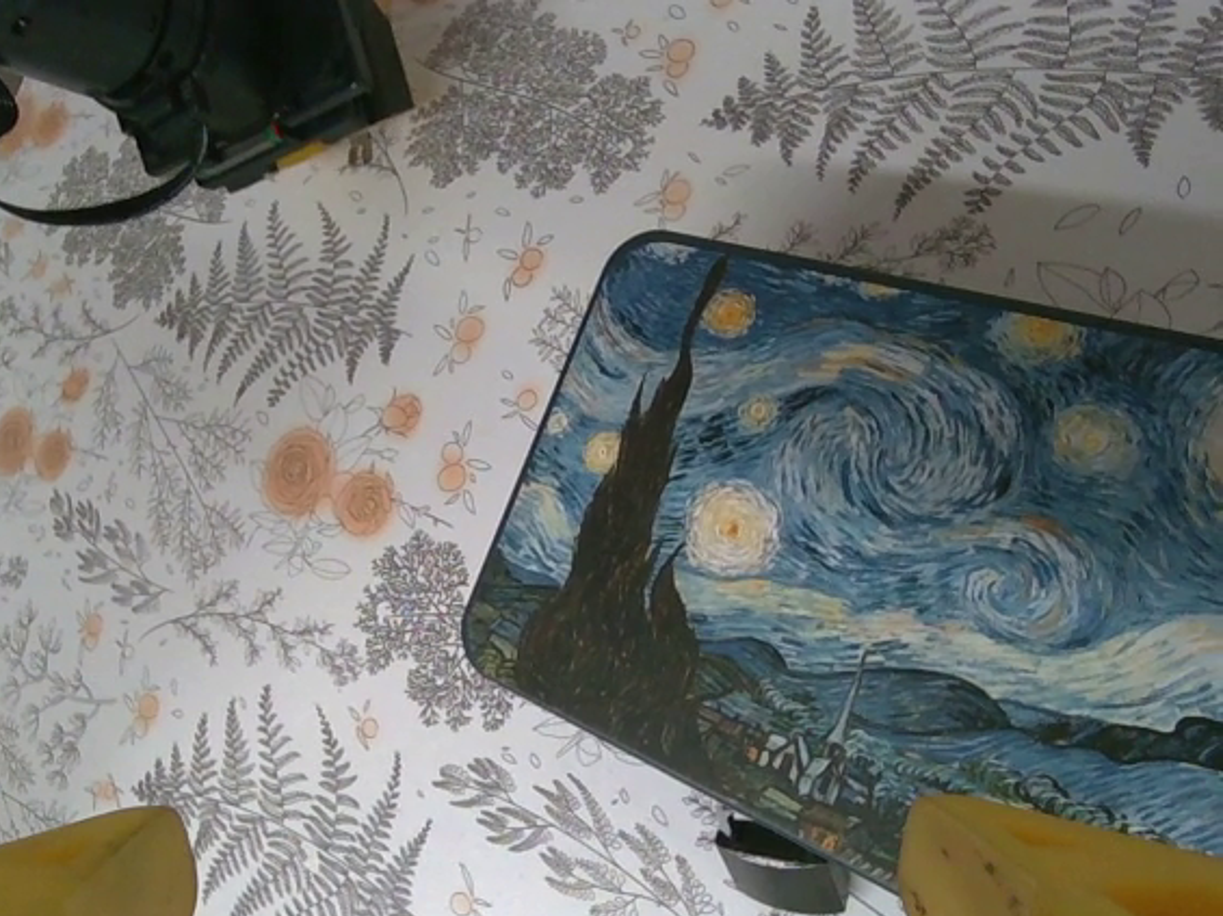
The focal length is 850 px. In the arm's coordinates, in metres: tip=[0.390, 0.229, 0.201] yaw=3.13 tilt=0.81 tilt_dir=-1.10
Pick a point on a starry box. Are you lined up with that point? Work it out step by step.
Starry box: at (921, 542)
Going straight down, the gripper lands at: (760, 787)
Offset right in the picture ≈ 0.039 m
Offset up in the picture ≈ 0.051 m
Picture right, in the arm's axes = (cos(yaw), sin(yaw)) = (cos(3.13), sin(3.13)) = (-1.000, 0.012)
Picture up, in the arm's axes = (-sin(yaw), cos(yaw)) = (-0.012, -1.000)
Move = offset right × picture right + offset up × picture up = 0.039 × (-1.000, 0.012) + 0.051 × (-0.012, -1.000) = (-0.040, -0.051) m
New position = tip + move = (0.390, 0.229) + (-0.040, -0.051) = (0.350, 0.178) m
Length of the move = √((-0.040)² + (-0.051)²) = 0.065 m
Lined up (within 0.02 m)? 0.065 ≥ 0.02, so no
